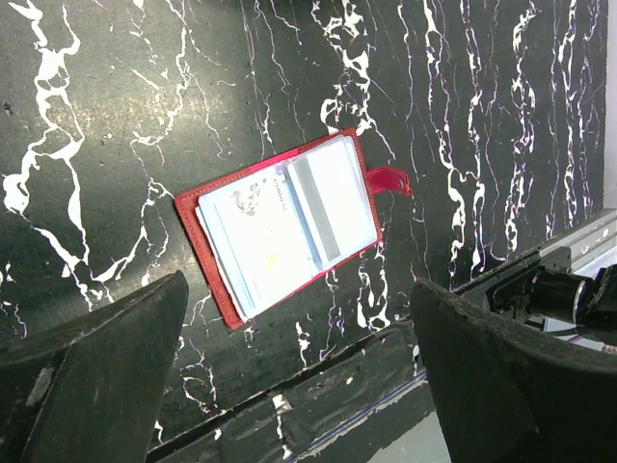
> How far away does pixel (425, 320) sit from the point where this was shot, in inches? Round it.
5 in
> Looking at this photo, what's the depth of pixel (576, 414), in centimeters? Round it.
6 cm
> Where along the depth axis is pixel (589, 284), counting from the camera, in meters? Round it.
0.45 m
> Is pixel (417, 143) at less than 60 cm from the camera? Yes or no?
Yes
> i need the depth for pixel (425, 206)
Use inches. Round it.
15 in
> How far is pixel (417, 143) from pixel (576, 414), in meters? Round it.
0.33 m
